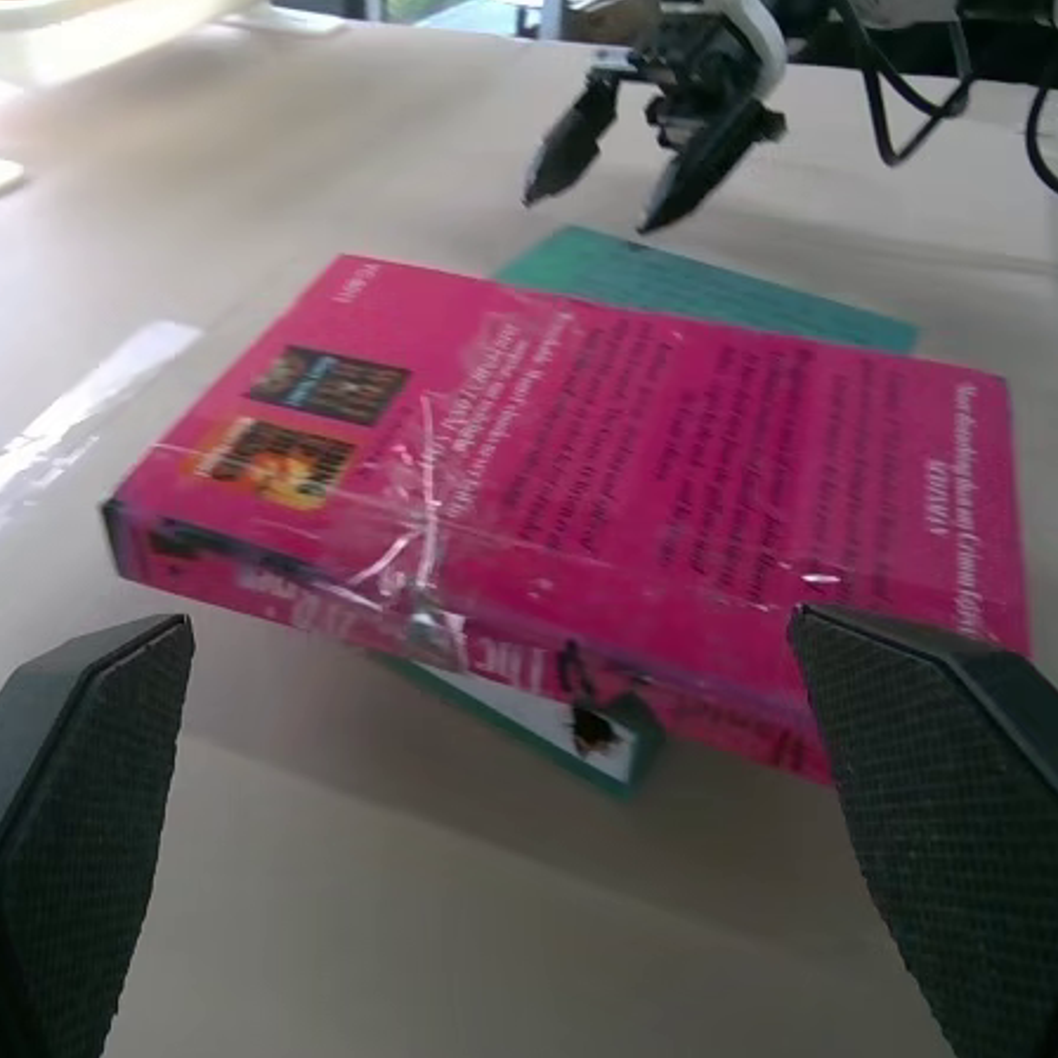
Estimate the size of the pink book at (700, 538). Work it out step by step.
Real span ≈ 21.6 cm
Endpoints: (165, 441), (1024, 598)
Span in the image = √((1024 - 165)² + (598 - 441)²) = 873 px
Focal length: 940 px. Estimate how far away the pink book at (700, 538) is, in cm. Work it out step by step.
Distance = focal length × real span / span in the image = 940 × 21.6 / 873 = 23.3 cm
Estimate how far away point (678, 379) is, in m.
0.269
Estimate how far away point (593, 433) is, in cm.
25.4
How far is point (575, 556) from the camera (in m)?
0.222
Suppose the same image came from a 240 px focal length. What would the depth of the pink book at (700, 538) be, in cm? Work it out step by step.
Distance = focal length × real span / span in the image = 240 × 21.6 / 873 = 5.9 cm
